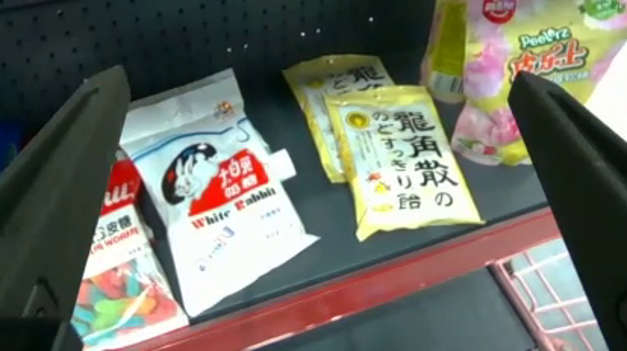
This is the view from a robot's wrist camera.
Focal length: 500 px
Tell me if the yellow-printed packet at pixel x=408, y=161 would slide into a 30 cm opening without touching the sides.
Yep
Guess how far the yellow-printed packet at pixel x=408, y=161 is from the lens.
54.4 cm
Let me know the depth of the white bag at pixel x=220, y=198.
49.2 cm
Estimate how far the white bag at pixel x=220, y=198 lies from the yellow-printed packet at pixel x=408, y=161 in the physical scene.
20.7 cm
